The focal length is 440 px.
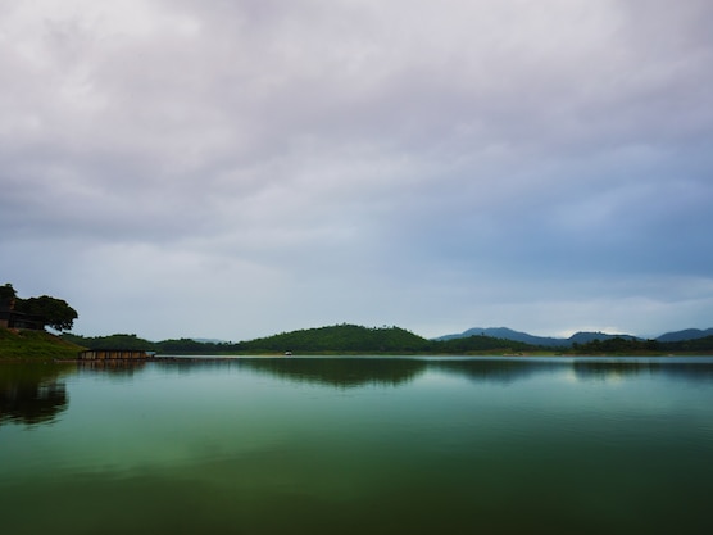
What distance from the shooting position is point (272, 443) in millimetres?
26188

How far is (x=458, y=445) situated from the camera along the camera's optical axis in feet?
84.4

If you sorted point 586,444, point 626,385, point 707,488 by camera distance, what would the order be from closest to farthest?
1. point 707,488
2. point 586,444
3. point 626,385

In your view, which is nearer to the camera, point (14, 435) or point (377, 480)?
point (377, 480)

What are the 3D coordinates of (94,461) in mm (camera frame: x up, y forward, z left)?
(-9488, 21869, 12756)

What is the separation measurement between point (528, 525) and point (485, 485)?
4.05m

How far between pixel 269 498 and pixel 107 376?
74.1 m

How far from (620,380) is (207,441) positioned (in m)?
70.3

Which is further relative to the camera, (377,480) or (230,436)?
(230,436)

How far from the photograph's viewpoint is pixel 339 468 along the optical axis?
67.9ft

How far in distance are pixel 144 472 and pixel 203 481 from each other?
345 cm

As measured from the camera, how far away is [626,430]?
100.0 ft

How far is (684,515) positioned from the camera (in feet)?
49.6

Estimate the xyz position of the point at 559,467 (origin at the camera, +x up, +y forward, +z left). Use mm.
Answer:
(-9686, 20868, -9816)

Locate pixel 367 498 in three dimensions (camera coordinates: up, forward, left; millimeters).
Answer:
(-8816, 16711, -434)

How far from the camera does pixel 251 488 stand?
17723 millimetres

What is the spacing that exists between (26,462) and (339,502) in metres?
15.9

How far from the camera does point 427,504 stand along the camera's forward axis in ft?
52.5

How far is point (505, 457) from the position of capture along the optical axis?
22.9 meters

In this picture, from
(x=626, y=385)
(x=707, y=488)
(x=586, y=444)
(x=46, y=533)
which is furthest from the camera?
(x=626, y=385)

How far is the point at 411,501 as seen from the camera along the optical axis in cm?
1642

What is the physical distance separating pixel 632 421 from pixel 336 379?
4979cm

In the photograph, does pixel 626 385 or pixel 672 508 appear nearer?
pixel 672 508
